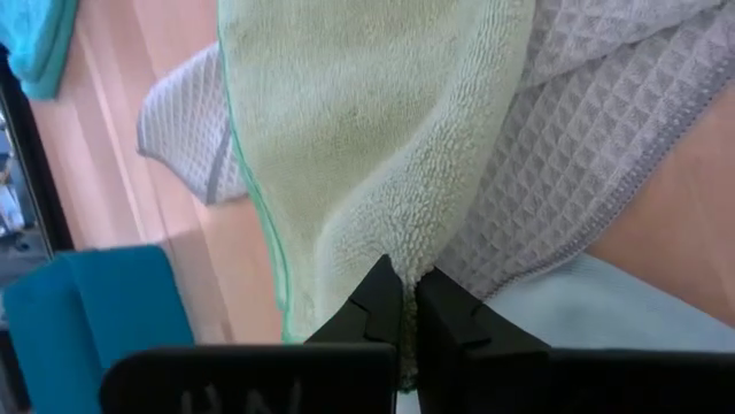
spatial distance the spot at (x=647, y=127) to the spot at (x=479, y=322) (mm): 110
deeper object, the spot at (x=647, y=127) vs the spot at (x=155, y=277): spot at (x=155, y=277)
the spot at (x=589, y=267) depth (mm): 148
distance from camera to the spot at (x=385, y=353) (mm): 37
